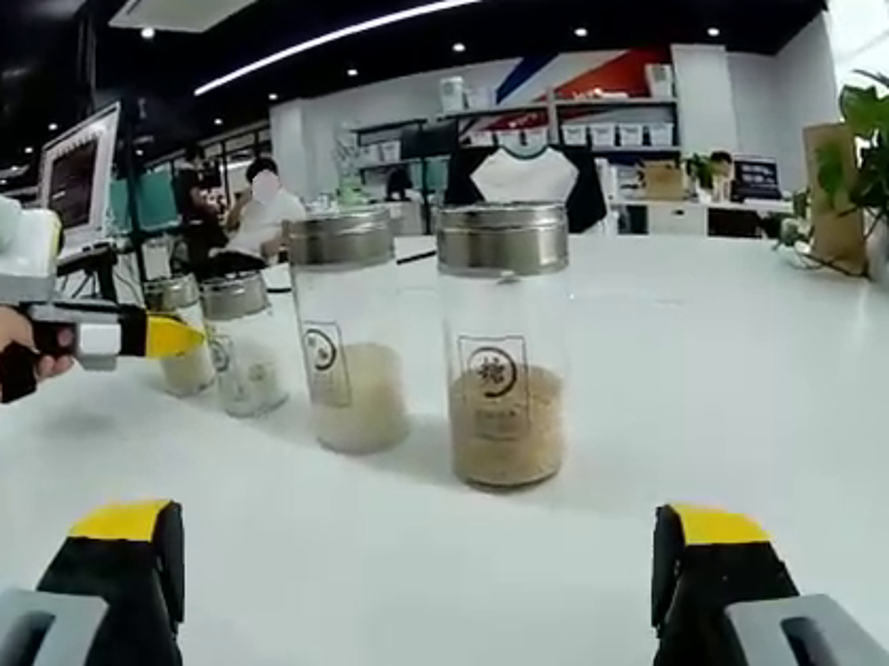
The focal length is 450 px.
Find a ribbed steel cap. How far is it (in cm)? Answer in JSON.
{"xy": [480, 236], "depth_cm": 15.8}
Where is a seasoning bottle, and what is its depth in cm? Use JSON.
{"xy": [240, 329], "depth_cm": 25.6}
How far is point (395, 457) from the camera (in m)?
0.219
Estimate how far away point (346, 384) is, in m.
0.212
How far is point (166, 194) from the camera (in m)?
1.645
